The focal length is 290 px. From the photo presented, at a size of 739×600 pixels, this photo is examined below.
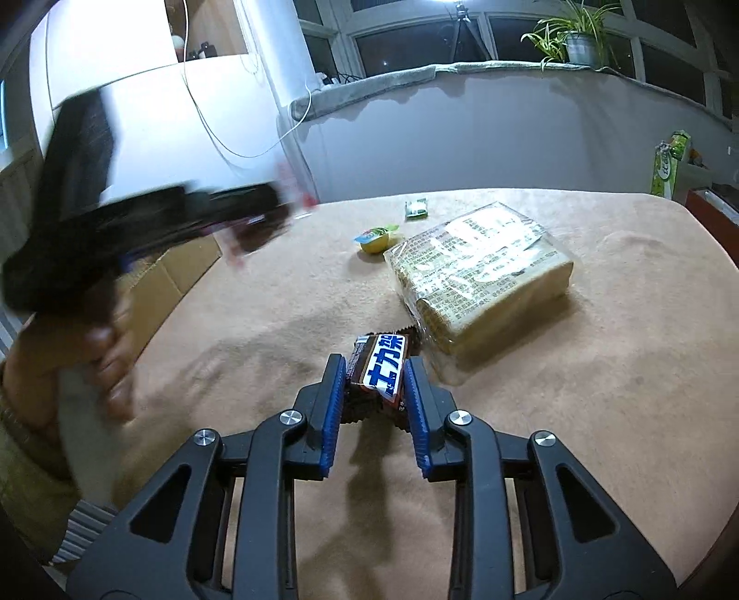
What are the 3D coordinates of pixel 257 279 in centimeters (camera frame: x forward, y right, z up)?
(28.5, -12.1, 1.4)

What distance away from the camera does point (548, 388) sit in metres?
0.12

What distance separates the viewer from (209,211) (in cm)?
11.3

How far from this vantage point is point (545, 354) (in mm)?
138

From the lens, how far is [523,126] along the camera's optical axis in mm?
544

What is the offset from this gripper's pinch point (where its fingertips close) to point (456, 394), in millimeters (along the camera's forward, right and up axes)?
(8, 43, -17)

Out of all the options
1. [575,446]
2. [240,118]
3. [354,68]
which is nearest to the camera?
[575,446]

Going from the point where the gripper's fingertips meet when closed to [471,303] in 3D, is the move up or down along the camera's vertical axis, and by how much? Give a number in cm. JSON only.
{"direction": "up", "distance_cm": 3.1}

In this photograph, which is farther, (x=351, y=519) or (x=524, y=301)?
(x=524, y=301)

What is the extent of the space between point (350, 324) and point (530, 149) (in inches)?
26.91

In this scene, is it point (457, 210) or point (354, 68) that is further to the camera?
point (354, 68)

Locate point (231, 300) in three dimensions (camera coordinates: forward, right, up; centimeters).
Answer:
(26.6, -14.2, -0.9)

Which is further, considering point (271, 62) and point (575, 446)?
point (271, 62)

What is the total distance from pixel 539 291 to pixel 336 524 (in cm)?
17.0

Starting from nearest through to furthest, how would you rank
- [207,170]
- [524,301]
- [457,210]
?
[524,301], [457,210], [207,170]

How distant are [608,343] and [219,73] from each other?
2.706 ft

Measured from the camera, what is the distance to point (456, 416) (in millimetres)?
76

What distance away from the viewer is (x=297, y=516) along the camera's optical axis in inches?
4.01

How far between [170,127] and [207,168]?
0.440 ft

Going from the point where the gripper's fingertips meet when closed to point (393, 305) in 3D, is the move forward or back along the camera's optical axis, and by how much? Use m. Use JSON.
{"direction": "forward", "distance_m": 0.075}

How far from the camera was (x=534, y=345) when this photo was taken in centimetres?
14.5

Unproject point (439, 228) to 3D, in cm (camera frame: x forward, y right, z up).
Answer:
(18.9, 4.7, 4.4)

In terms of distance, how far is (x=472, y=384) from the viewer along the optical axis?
139 millimetres

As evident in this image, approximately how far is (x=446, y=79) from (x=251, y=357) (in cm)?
71.4

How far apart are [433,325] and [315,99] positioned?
764 millimetres

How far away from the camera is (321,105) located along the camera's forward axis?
2.152 ft

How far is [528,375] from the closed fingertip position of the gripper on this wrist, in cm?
8.4
